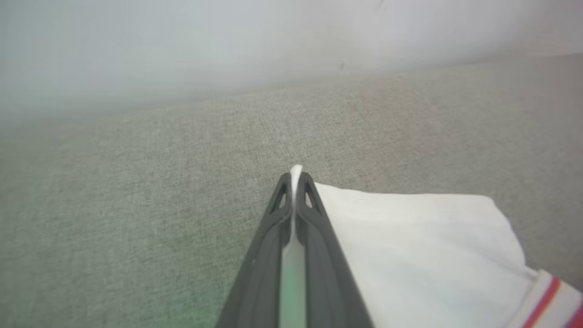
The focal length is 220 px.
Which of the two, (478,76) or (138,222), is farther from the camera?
(478,76)

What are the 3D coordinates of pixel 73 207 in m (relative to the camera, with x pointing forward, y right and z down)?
(0.102, -0.107, 0.016)

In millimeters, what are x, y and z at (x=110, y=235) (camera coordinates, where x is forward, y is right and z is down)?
(98, -83, 28)

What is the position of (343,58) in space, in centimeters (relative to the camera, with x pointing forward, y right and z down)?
(32.7, 7.6, -17.3)

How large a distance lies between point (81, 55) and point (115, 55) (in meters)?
0.036

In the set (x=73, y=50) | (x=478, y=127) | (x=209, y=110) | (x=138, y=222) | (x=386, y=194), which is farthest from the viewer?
(x=73, y=50)

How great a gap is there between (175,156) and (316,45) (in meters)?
0.256

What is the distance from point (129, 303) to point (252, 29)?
0.904ft

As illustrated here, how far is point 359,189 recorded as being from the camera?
12.6 centimetres

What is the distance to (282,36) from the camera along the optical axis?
10.58 inches

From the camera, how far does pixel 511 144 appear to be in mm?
164

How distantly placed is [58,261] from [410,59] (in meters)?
0.464

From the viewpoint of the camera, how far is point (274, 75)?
30.5cm

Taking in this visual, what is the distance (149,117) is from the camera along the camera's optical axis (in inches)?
5.45

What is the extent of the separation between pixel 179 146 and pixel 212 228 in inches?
2.16

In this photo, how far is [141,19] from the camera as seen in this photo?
0.687ft

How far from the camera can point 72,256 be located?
0.091 meters

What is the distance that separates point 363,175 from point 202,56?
0.239m

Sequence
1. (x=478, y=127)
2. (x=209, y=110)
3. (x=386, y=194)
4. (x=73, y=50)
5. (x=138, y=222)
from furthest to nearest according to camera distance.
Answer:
(x=73, y=50) > (x=478, y=127) > (x=209, y=110) > (x=386, y=194) > (x=138, y=222)

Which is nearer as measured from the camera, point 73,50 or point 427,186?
point 427,186

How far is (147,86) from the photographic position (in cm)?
26.2

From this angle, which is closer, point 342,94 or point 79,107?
point 342,94

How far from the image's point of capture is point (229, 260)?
0.098 metres
